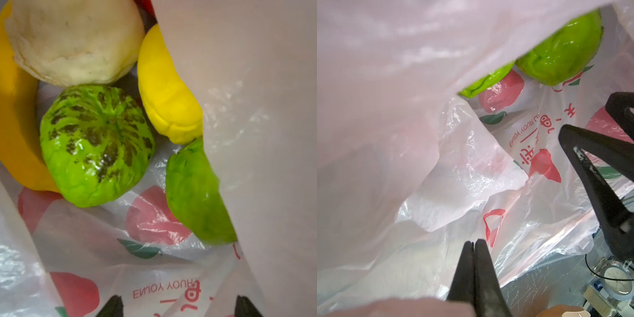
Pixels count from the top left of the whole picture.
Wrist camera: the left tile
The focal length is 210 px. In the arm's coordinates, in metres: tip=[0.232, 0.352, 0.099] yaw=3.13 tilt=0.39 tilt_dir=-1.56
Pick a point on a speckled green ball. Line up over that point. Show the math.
Speckled green ball: at (95, 145)
Going straight down, the gripper lands at: (180, 242)
Error right in the image ≈ -0.045 m
Error up in the image ≈ 0.069 m
Image right, in the arm's axes = (cos(yaw), sin(yaw)) = (cos(3.13), sin(3.13)) = (-1.000, 0.012)
Image up, in the arm's axes = (-sin(yaw), cos(yaw)) = (-0.012, -1.000)
Move = error right × image right + error up × image up = -0.045 × (-1.000, 0.012) + 0.069 × (-0.012, -1.000) = (0.044, -0.070) m
New position = tip + move = (0.232, 0.352) + (0.044, -0.070) = (0.276, 0.282) m
Distance to move = √(0.044² + (-0.070)²) = 0.083 m
Lined up to begin with (within 0.02 m)? 0.083 ≥ 0.02, so no
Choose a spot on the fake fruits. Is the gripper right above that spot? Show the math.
Fake fruits: at (102, 106)
Going straight down, the gripper lands at: (180, 242)
Error right in the image ≈ -0.047 m
Error up in the image ≈ 0.093 m
Image right, in the arm's axes = (cos(yaw), sin(yaw)) = (cos(3.13), sin(3.13)) = (-1.000, 0.012)
Image up, in the arm's axes = (-sin(yaw), cos(yaw)) = (-0.012, -1.000)
Move = error right × image right + error up × image up = -0.047 × (-1.000, 0.012) + 0.093 × (-0.012, -1.000) = (0.046, -0.094) m
New position = tip + move = (0.232, 0.352) + (0.046, -0.094) = (0.278, 0.258) m
Distance to move = √(0.046² + (-0.094)²) = 0.105 m
Lined up (within 0.02 m)? 0.105 ≥ 0.02, so no
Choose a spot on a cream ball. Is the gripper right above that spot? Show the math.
Cream ball: at (75, 42)
Going straight down, the gripper lands at: (180, 242)
Error right in the image ≈ -0.057 m
Error up in the image ≈ 0.124 m
Image right, in the arm's axes = (cos(yaw), sin(yaw)) = (cos(3.13), sin(3.13)) = (-1.000, 0.012)
Image up, in the arm's axes = (-sin(yaw), cos(yaw)) = (-0.012, -1.000)
Move = error right × image right + error up × image up = -0.057 × (-1.000, 0.012) + 0.124 × (-0.012, -1.000) = (0.056, -0.125) m
New position = tip + move = (0.232, 0.352) + (0.056, -0.125) = (0.288, 0.227) m
Distance to move = √(0.056² + (-0.125)²) = 0.137 m
Lined up (within 0.02 m)? 0.137 ≥ 0.02, so no
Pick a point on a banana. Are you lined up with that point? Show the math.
Banana: at (5, 122)
Going straight down, the gripper lands at: (180, 242)
Error right in the image ≈ -0.122 m
Error up in the image ≈ 0.089 m
Image right, in the arm's axes = (cos(yaw), sin(yaw)) = (cos(3.13), sin(3.13)) = (-1.000, 0.012)
Image up, in the arm's axes = (-sin(yaw), cos(yaw)) = (-0.012, -1.000)
Move = error right × image right + error up × image up = -0.122 × (-1.000, 0.012) + 0.089 × (-0.012, -1.000) = (0.121, -0.090) m
New position = tip + move = (0.232, 0.352) + (0.121, -0.090) = (0.353, 0.262) m
Distance to move = √(0.121² + (-0.090)²) = 0.151 m
Lined up (within 0.02 m)? 0.151 ≥ 0.02, so no
